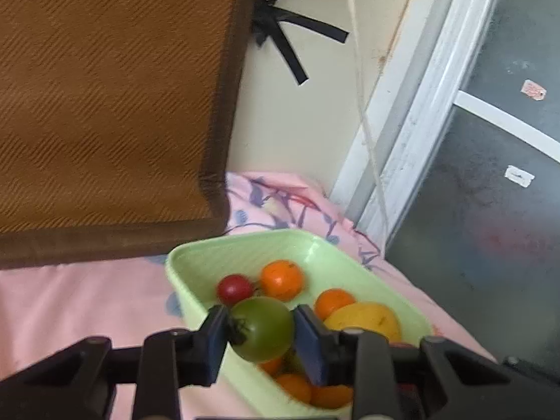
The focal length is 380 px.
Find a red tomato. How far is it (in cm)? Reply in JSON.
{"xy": [235, 288], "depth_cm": 29.9}
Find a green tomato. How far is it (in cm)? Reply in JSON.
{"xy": [260, 333], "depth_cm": 14.4}
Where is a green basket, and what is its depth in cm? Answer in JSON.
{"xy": [196, 266], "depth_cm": 29.0}
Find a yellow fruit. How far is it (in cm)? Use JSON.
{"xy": [366, 315], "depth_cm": 24.9}
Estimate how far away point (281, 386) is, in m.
0.217
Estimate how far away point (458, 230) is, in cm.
49.2
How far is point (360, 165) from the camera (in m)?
0.597
